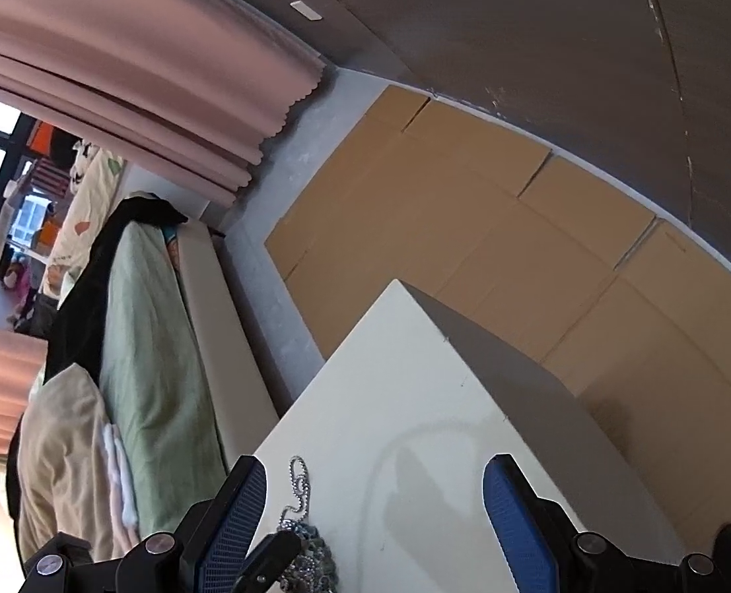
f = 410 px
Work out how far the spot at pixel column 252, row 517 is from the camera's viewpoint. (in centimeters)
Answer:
about 9.6 cm
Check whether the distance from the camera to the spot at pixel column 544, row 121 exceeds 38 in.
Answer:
no
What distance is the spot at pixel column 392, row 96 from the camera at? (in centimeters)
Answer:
about 114.5 cm
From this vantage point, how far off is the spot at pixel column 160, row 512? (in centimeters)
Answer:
about 45.2 cm
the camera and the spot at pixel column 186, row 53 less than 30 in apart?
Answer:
no
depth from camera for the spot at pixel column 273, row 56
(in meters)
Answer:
about 1.255 m
